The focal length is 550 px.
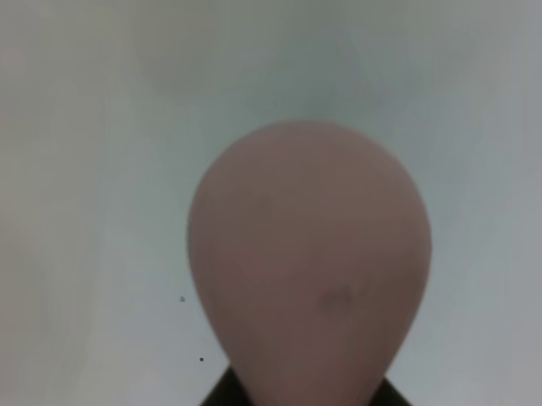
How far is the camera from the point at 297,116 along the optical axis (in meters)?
0.271

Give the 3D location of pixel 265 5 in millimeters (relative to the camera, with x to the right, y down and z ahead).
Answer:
(-2, -93, 262)

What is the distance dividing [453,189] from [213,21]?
0.464 feet

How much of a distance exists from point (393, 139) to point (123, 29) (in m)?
0.139

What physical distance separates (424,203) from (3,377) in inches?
9.19

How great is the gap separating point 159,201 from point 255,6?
10.5cm

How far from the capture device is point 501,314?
0.283 metres

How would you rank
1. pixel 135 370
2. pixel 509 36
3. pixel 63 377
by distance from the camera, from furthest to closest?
pixel 509 36
pixel 135 370
pixel 63 377

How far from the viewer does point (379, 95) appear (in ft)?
0.878

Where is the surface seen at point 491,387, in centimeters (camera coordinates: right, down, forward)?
(3.8, 3.2, 9.7)

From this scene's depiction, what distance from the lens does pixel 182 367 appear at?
29.1cm

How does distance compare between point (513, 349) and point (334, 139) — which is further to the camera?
point (334, 139)

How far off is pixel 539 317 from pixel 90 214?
232 millimetres

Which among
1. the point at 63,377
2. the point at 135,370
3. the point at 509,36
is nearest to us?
the point at 63,377

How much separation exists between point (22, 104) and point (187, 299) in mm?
125

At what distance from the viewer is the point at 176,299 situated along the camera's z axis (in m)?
0.285

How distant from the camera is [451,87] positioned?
267 mm

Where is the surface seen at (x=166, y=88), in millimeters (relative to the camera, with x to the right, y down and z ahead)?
(-50, -55, 269)

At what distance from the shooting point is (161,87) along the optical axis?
10.57 inches

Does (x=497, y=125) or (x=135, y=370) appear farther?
(x=497, y=125)

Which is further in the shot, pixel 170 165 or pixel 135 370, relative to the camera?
pixel 170 165

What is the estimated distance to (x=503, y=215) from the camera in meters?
0.276

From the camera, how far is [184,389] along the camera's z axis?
0.292 metres
